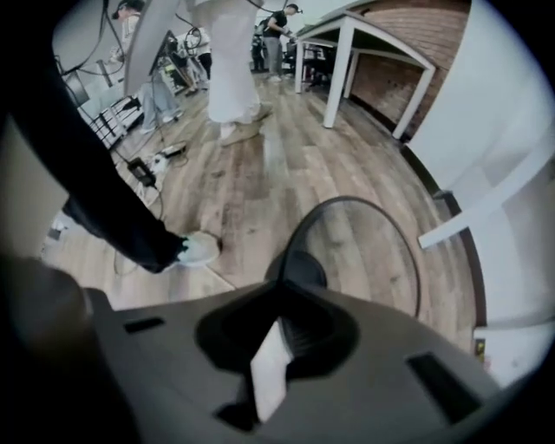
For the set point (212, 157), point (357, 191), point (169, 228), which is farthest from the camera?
point (212, 157)

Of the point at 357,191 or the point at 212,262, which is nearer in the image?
the point at 212,262

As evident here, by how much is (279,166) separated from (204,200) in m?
0.374

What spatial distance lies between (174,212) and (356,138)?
117.1cm

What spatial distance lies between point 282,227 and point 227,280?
25.0 cm

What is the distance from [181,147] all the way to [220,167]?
1.450ft

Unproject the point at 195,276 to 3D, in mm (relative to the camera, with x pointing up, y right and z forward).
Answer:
(-191, -284, 365)

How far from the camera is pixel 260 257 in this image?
1.317 feet

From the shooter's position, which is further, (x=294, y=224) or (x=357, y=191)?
(x=357, y=191)

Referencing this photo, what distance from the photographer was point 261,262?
15.54 inches

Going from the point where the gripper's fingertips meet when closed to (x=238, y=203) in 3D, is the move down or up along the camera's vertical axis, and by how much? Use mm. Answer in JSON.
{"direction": "up", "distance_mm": 113}

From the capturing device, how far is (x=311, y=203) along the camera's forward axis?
0.497 metres

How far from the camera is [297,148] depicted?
66.1 cm

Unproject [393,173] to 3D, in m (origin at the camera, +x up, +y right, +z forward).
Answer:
(0.272, 0.667, 0.609)

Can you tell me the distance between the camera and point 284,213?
475mm

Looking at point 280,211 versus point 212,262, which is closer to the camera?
point 212,262

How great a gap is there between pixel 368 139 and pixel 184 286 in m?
1.345

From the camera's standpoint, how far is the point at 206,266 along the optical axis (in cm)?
38.2

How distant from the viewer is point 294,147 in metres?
0.665

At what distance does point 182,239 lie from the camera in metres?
0.354

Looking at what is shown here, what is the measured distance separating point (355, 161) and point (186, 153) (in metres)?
0.999

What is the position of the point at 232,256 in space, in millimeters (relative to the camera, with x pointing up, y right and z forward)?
(-123, -158, 401)

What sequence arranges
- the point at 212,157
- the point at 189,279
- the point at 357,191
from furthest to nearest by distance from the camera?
the point at 212,157
the point at 357,191
the point at 189,279

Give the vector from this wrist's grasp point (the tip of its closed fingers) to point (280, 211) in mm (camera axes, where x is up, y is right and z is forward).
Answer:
(81, 5, 373)

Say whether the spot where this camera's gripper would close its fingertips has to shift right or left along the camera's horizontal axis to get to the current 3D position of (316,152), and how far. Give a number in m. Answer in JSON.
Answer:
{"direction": "right", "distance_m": 0.202}

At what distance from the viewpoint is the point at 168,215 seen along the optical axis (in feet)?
1.517

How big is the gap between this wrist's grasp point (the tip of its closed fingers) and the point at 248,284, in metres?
0.309
